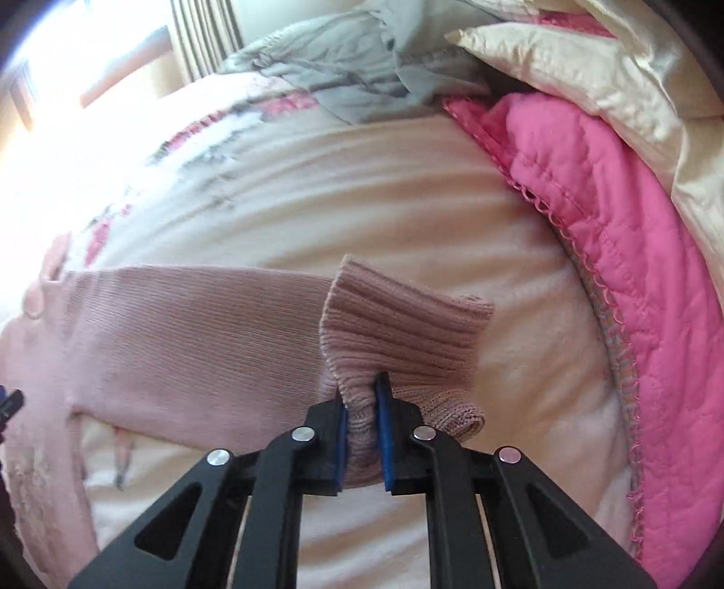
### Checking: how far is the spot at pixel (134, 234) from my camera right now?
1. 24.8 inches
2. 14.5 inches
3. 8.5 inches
3.

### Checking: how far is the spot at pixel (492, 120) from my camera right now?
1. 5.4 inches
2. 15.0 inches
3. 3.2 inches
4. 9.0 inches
4.

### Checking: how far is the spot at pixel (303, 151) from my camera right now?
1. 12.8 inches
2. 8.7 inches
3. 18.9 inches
2.

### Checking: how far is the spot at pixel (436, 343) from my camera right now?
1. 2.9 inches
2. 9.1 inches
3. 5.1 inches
3.

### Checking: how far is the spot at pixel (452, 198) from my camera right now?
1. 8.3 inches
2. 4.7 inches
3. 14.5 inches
1.

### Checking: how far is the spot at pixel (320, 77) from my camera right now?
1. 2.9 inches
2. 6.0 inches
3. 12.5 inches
3.

